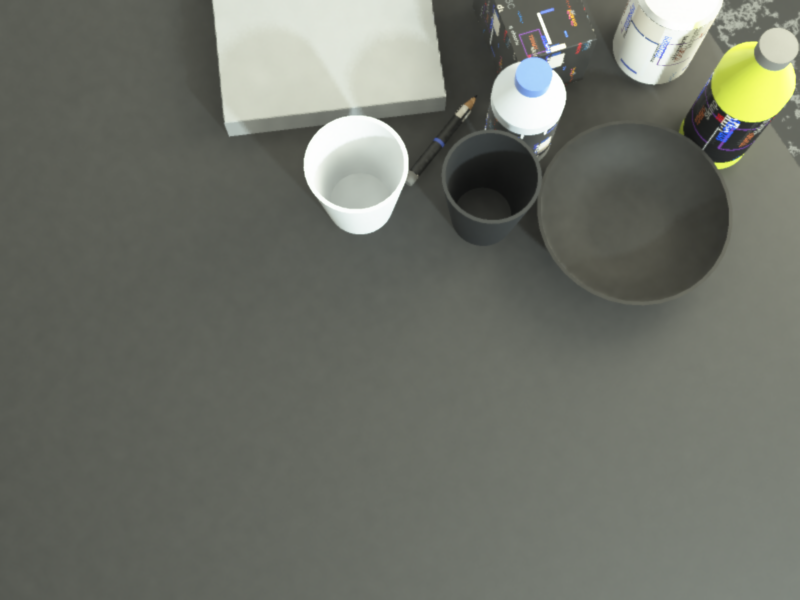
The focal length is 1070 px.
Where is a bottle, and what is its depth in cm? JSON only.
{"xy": [742, 96], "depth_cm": 85.1}
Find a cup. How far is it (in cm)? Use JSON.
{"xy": [489, 185], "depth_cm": 96.1}
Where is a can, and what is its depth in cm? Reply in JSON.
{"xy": [661, 37], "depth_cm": 91.0}
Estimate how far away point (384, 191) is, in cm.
96.5
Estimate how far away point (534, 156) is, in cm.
87.2
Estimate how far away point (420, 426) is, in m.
0.916
